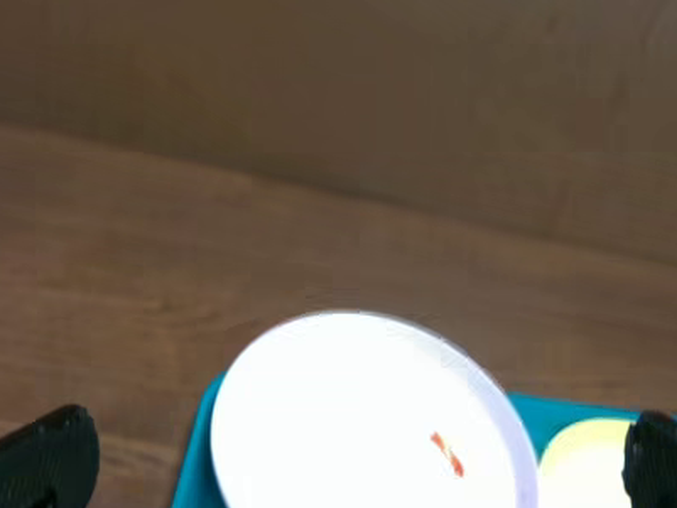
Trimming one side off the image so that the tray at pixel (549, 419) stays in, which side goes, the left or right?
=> left
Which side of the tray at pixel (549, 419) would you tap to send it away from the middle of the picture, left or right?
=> left
